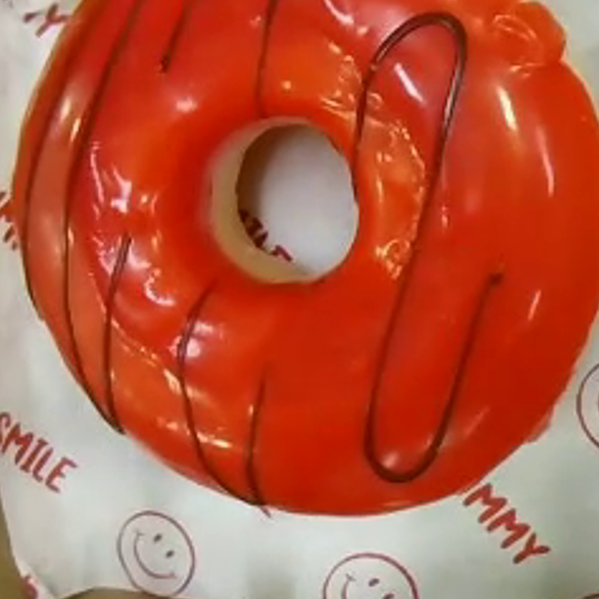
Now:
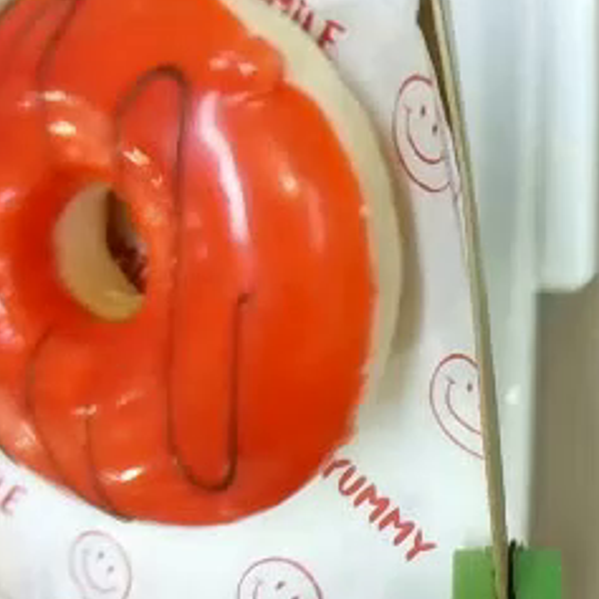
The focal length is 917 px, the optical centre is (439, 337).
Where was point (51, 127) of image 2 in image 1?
moved
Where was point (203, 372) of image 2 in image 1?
moved
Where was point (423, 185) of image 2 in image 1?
moved
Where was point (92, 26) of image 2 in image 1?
moved
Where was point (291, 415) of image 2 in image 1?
moved
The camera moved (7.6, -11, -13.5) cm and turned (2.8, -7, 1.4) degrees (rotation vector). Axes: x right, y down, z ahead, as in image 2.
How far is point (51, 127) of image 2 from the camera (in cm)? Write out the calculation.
In image 1: it moved, so can't triangulate
Estimated depth: about 12.6 cm
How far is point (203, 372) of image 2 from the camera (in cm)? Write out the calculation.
In image 1: it moved, so can't triangulate
Estimated depth: about 12.4 cm
